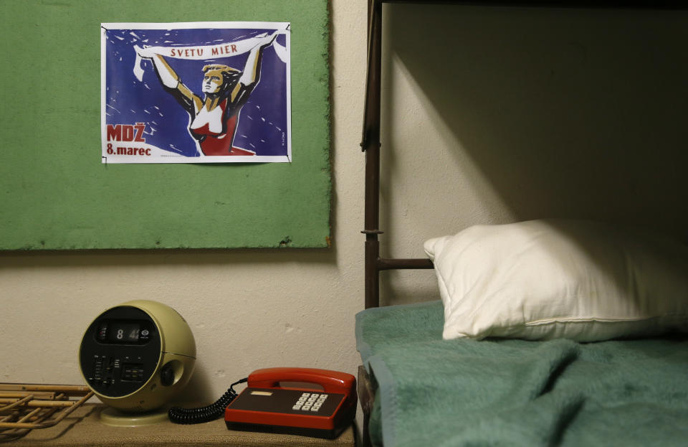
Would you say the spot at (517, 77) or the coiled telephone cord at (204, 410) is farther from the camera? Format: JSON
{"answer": "spot at (517, 77)"}
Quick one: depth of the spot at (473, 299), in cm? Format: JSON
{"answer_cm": 119.2}
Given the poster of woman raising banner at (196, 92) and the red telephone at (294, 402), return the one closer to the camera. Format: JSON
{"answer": "red telephone"}
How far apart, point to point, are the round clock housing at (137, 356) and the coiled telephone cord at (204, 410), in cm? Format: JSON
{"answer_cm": 17.1}
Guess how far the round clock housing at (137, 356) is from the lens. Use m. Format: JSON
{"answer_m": 1.380}
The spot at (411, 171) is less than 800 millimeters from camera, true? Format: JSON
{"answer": false}
